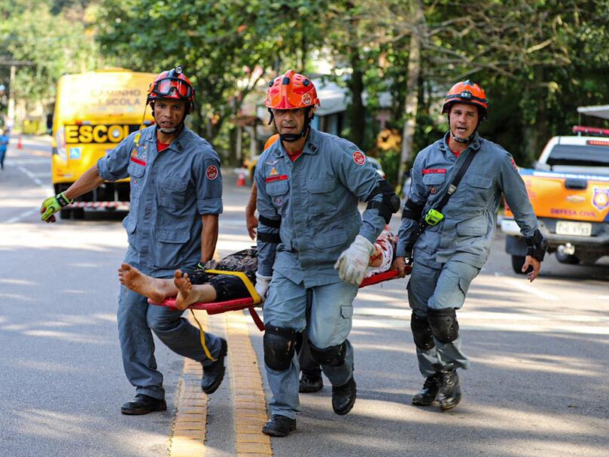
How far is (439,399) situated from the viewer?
20.9ft

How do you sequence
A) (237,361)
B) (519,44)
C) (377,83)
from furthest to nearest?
(377,83)
(519,44)
(237,361)

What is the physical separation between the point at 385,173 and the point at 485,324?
77.4 ft

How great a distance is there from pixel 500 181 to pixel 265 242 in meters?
1.43

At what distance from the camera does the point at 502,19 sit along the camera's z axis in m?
23.9

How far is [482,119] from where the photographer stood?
632 cm

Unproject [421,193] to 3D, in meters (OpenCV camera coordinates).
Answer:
(0.66, -0.20, 6.36)

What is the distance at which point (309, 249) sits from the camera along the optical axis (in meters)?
5.51

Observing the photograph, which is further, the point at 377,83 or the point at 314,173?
the point at 377,83

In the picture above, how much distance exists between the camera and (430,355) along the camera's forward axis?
638 centimetres

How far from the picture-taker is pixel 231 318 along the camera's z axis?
9.63 m

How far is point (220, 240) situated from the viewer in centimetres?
1612

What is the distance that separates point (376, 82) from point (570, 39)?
8.98 meters

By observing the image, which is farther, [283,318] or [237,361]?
[237,361]

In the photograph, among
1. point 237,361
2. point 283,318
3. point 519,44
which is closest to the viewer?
point 283,318

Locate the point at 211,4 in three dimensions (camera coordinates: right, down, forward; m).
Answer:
(-2.30, -5.55, 27.62)

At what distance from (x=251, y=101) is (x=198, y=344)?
149 feet

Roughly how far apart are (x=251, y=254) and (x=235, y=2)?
70.4ft

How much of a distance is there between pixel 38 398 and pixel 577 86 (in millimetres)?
21178

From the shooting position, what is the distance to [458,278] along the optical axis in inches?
241

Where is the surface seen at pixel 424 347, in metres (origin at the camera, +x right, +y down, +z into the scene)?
(0.68, 0.68, 6.39)

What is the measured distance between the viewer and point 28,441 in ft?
17.6
